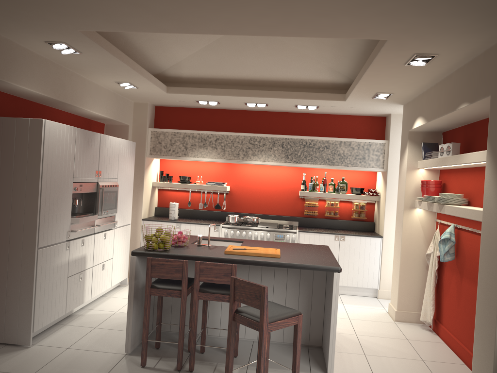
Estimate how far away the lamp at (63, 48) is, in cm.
430.8
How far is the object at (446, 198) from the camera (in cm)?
481.8
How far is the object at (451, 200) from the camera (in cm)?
481.9
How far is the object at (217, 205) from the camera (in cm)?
804.7
